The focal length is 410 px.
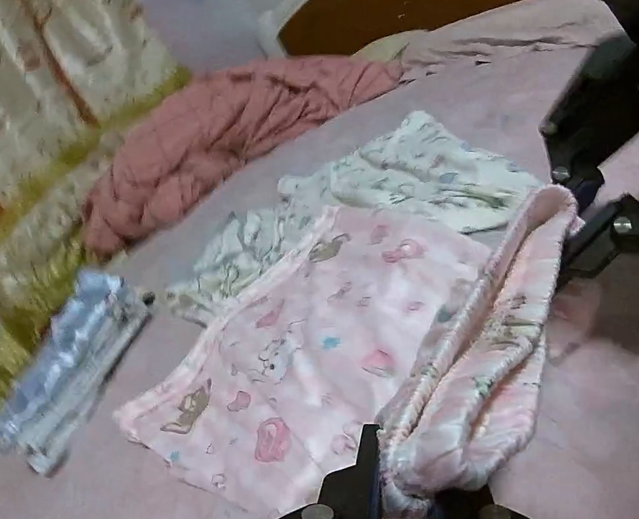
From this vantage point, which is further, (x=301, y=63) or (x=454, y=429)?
(x=301, y=63)

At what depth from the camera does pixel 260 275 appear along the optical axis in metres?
0.41

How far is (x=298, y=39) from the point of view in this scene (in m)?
1.54

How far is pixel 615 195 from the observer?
237 millimetres

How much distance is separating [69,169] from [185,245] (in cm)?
73.6

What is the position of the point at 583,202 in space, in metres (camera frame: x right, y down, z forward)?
(0.106, -0.028, 0.141)

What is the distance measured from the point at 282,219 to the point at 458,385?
0.44 m

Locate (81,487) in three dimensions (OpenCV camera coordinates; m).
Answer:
(-0.269, 0.218, 0.326)

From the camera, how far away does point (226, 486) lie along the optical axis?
0.724 feet

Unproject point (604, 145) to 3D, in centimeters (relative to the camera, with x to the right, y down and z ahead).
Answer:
(12.1, -5.7, 14.2)

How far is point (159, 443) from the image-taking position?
0.920ft

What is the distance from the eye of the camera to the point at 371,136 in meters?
0.66

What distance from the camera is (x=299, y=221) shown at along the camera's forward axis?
48.6 cm

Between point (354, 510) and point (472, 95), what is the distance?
2.188 feet

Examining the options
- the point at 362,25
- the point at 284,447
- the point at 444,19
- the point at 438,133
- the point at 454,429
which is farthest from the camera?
the point at 362,25

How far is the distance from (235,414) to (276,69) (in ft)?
3.52

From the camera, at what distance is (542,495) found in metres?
0.12

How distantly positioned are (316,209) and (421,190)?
153 mm

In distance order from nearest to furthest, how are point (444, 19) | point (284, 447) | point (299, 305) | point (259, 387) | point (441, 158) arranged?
point (284, 447) < point (259, 387) < point (299, 305) < point (441, 158) < point (444, 19)

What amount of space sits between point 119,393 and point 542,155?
534 mm

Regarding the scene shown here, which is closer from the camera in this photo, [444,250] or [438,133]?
[444,250]

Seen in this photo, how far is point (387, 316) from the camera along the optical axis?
227 mm
